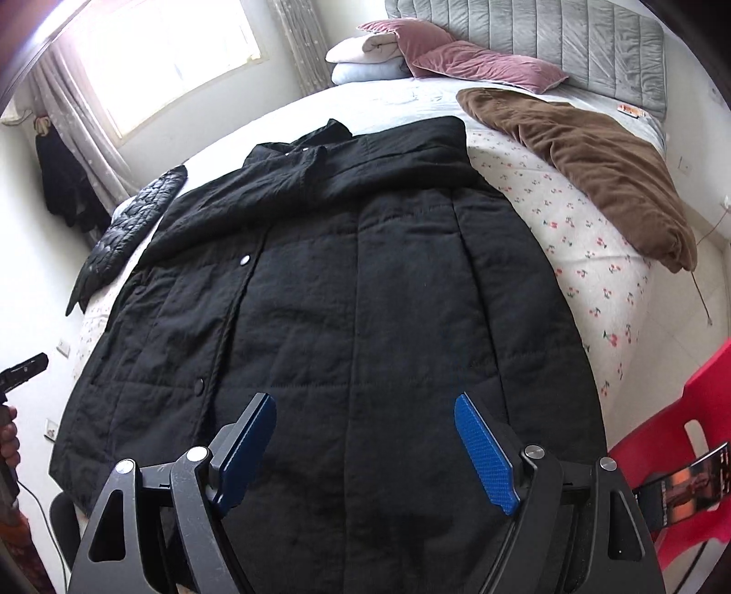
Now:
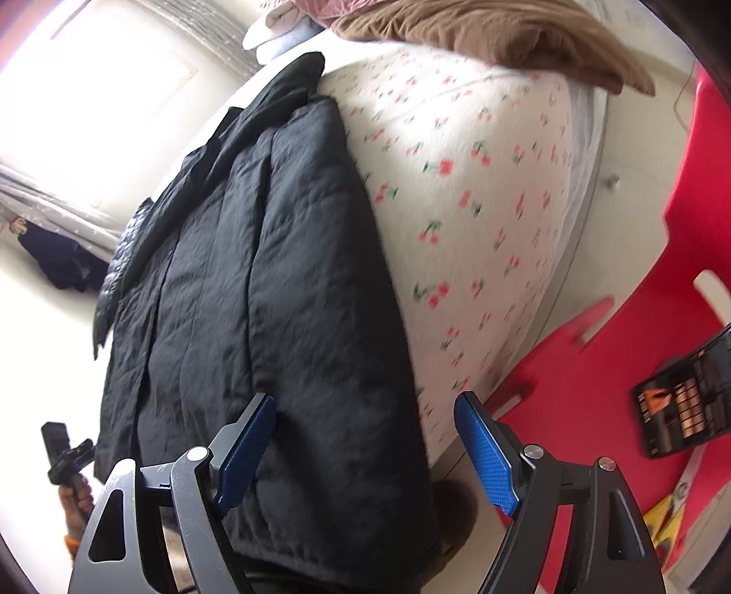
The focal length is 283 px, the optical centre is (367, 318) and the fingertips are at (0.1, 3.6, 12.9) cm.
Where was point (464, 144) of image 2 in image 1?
[622, 324]
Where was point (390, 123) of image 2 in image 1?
[566, 266]
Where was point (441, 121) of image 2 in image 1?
[607, 292]
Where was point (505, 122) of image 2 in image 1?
[638, 309]
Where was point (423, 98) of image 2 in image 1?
[586, 252]
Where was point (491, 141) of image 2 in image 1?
[632, 326]
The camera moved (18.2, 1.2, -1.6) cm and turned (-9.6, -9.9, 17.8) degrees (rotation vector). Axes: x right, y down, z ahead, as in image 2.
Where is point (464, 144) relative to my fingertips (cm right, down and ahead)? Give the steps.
Same point in image 1: (622, 324)
Lens distortion: too large to triangulate
Estimated depth ≈ 14.2 cm
Right of the camera ≈ 6.0 cm
Down from the camera ≈ -10.7 cm
From the fingertips = (right, down, depth) - fingertips = (6.0, -10.7, 14.2) - (0.1, 3.6, 12.9) = (5.9, -14.3, 1.3) cm
Between the fingers? no
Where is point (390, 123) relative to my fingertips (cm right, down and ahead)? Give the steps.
Same point in image 1: (566, 266)
Lens distortion: too large to triangulate
Estimated depth ≈ 18.8 cm
Right of the camera ≈ 1.9 cm
Down from the camera ≈ -15.9 cm
From the fingertips = (right, down, depth) - fingertips = (1.9, -15.9, 18.8) - (0.1, 3.6, 12.9) = (1.8, -19.5, 5.9) cm
Between the fingers? no
